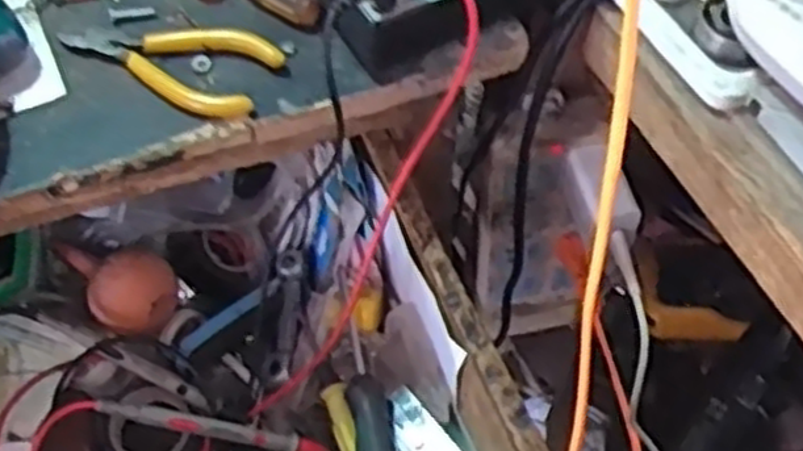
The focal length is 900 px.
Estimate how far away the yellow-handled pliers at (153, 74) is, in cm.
41.8
